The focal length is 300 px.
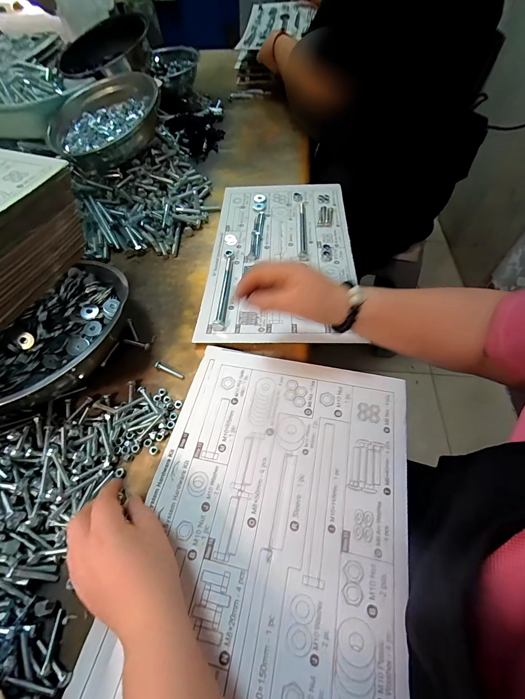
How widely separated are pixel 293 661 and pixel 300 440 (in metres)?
0.177

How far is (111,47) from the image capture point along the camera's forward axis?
2.574 feet

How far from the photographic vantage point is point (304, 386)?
14.49 inches

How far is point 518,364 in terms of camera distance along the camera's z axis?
10.89 inches

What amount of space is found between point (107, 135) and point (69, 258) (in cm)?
30.3

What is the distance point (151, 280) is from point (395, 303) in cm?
37.8

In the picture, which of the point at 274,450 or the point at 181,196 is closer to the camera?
the point at 274,450

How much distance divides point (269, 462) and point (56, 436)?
0.240 metres

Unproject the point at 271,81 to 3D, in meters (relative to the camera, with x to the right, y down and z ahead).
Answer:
(0.028, -0.879, 0.993)

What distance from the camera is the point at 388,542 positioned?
285mm

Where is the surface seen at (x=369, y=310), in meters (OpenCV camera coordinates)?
(0.110, -0.040, 0.312)

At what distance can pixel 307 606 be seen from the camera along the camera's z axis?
0.263 meters

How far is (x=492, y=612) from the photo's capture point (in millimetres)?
171

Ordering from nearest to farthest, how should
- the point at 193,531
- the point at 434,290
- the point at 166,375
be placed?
the point at 193,531, the point at 434,290, the point at 166,375

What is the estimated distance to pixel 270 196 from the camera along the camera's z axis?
2.012 feet

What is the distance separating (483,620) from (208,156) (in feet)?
2.884

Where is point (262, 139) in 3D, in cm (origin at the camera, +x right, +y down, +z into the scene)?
(0.0, -51.3, 74.1)

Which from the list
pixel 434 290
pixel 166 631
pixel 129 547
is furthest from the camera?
pixel 434 290

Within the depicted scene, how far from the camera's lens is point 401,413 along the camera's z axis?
0.346 metres

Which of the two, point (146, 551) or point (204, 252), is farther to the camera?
point (204, 252)

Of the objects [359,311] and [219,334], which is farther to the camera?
[219,334]

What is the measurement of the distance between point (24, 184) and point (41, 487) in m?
0.334

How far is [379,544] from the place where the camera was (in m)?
0.284
